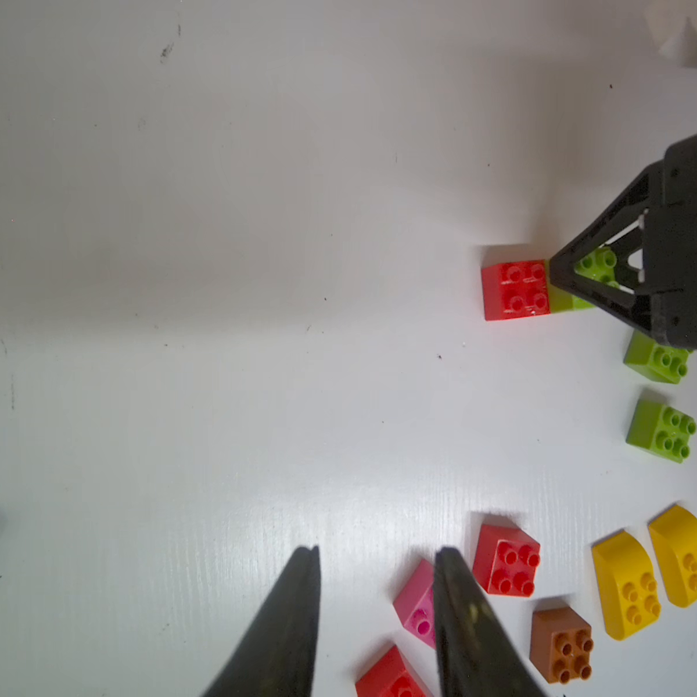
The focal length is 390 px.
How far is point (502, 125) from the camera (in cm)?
24.8
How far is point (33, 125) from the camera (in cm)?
18.2
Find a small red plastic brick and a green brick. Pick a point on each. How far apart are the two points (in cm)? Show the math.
Small red plastic brick: at (509, 553), depth ≈ 23.5 cm
Green brick: at (660, 431), depth ≈ 26.9 cm
Offset in the image plane ≈ 13.2 cm
Depth offset = 26.9 - 23.5 = 3.4 cm
Straight-line distance = √(offset in the image plane² + depth offset²) = √(13.2² + 3.4²) = 13.6 cm
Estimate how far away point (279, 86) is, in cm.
21.1
